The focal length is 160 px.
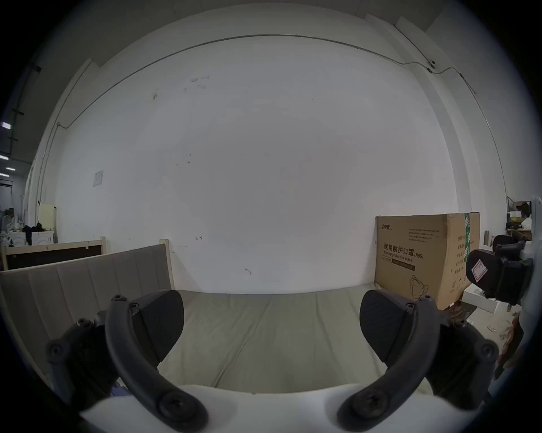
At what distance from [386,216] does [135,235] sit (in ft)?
6.31

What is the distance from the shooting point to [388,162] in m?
0.99

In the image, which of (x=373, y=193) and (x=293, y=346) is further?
(x=373, y=193)

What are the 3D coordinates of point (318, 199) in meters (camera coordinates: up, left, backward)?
(0.116, -0.309, -1.009)

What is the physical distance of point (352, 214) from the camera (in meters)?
1.00

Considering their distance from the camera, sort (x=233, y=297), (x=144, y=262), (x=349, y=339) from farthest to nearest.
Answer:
1. (x=233, y=297)
2. (x=144, y=262)
3. (x=349, y=339)

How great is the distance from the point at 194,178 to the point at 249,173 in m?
0.40

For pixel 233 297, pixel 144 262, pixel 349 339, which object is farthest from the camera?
pixel 233 297

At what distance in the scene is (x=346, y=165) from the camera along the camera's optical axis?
39.69 inches

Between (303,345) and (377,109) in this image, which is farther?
(377,109)

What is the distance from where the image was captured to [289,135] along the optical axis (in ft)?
3.35

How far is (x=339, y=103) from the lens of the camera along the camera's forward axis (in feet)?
3.34

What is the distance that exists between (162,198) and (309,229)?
108.9 centimetres

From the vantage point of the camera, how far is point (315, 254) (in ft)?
3.28

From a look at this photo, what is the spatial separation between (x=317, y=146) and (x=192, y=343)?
131.1cm

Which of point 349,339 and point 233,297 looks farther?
point 233,297

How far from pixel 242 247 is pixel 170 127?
117.7 centimetres

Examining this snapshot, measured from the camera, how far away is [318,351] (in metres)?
0.43

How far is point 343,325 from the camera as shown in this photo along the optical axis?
0.57 m

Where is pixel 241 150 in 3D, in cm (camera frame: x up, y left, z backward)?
(46.1, 20.2, -102.8)

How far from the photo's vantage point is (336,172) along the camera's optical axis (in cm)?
100.9

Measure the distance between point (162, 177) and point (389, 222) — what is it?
165.6 centimetres

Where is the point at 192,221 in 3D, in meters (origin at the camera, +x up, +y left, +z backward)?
(-0.027, 0.539, -1.022)
